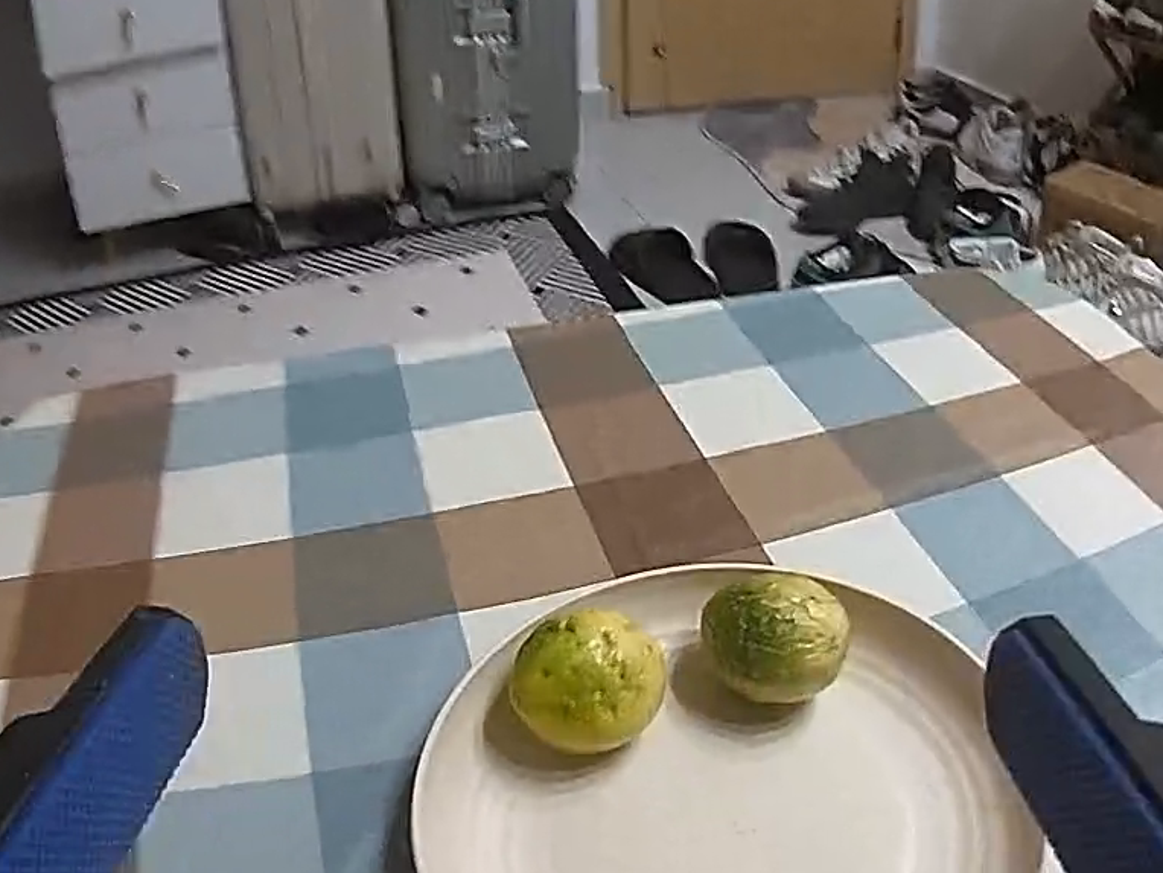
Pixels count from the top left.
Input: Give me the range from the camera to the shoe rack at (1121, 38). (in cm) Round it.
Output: Roughly 150 cm from the viewpoint.
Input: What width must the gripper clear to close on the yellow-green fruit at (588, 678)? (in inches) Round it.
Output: Probably around 2 in.
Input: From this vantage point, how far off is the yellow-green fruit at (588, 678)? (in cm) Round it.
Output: I'd estimate 27 cm.
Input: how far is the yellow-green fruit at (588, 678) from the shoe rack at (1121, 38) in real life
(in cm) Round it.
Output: approx 172 cm
